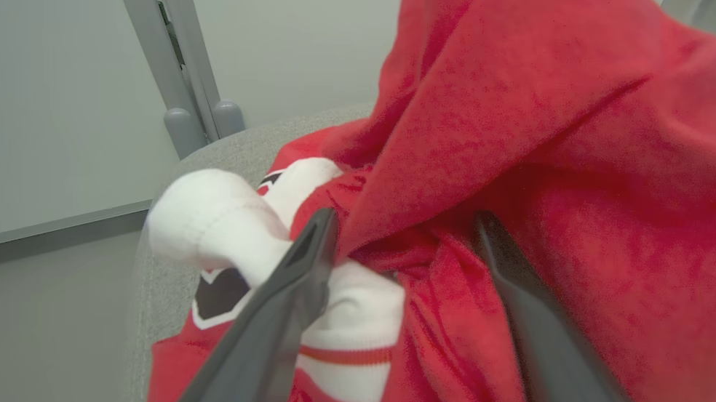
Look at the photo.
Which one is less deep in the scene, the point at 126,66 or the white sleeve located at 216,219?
the white sleeve located at 216,219
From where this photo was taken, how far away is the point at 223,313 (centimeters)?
~13.1 centimeters
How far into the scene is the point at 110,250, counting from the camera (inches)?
~26.1 inches
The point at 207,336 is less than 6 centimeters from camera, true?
no
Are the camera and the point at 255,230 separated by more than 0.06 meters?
yes
